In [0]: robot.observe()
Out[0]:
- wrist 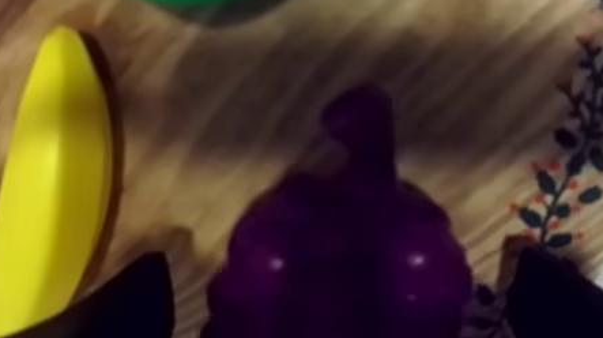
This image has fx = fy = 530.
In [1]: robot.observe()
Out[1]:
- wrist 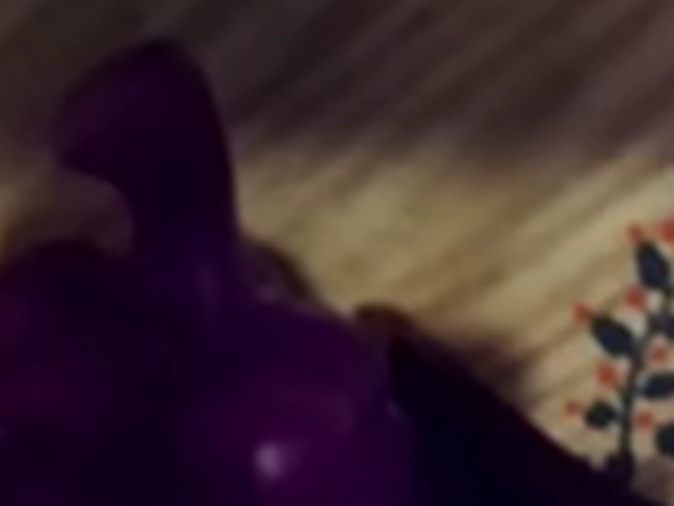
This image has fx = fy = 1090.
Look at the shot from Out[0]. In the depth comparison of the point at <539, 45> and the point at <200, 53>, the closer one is the point at <539, 45>.
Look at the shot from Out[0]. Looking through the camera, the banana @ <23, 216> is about 139 mm away.
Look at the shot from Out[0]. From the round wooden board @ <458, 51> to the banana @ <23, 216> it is 134 mm.
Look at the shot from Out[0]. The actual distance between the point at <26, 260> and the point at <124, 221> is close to 41 mm.
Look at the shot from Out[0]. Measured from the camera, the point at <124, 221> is 176 mm away.
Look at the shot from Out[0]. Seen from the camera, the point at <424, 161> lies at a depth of 152 mm.
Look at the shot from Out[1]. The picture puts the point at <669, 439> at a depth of 165 mm.
